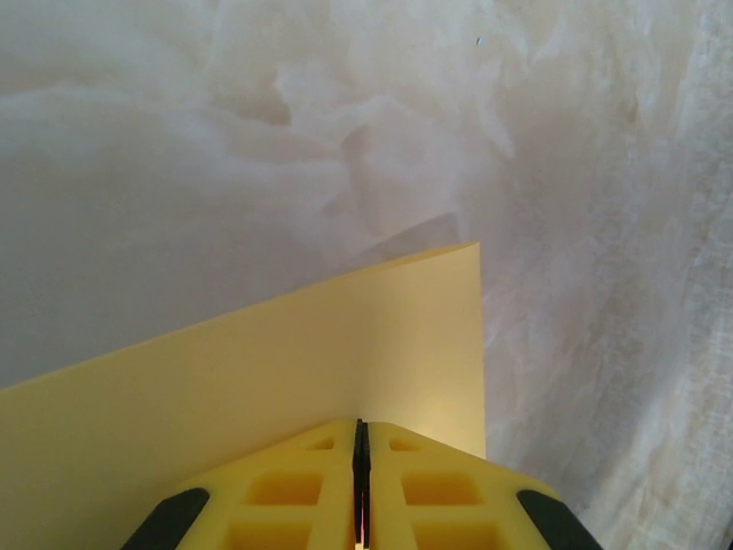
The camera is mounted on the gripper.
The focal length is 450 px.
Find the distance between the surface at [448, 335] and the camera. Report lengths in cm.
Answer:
11.1 centimetres.
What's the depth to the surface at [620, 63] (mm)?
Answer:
157 millimetres.
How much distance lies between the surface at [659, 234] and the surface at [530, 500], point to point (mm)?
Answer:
181 millimetres.
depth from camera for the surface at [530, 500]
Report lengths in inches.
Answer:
2.4 inches.
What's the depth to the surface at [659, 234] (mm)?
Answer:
197 millimetres.
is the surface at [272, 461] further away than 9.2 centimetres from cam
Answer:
No.
